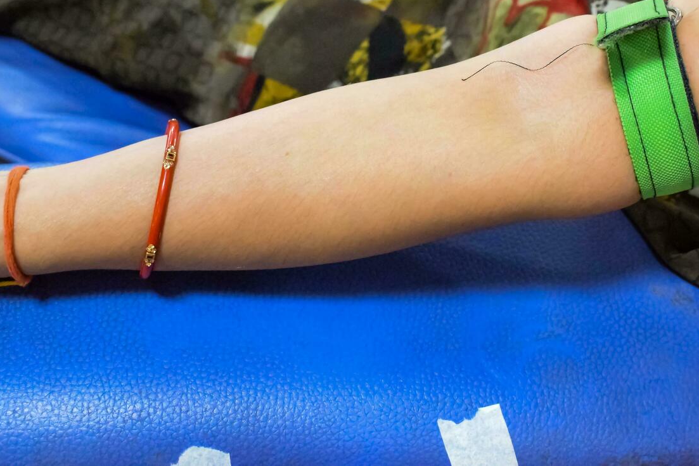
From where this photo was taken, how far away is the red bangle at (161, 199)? 12.7 in.
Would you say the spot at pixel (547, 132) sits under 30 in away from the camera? Yes.
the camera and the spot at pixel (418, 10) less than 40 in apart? Yes.
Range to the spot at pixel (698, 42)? 12.2 in.
